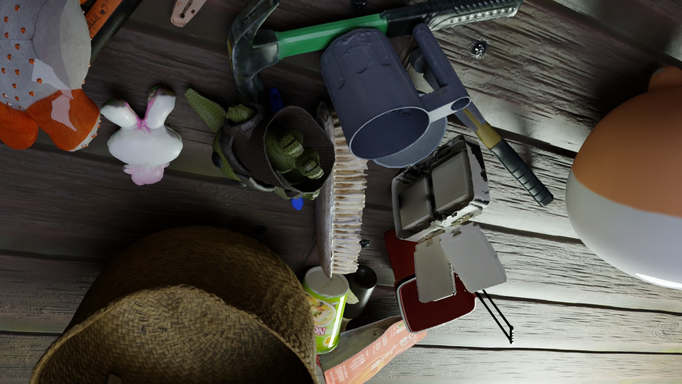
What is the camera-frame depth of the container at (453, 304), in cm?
72.0
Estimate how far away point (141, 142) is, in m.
0.515
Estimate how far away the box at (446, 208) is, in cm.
61.1
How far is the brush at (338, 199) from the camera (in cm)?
62.5
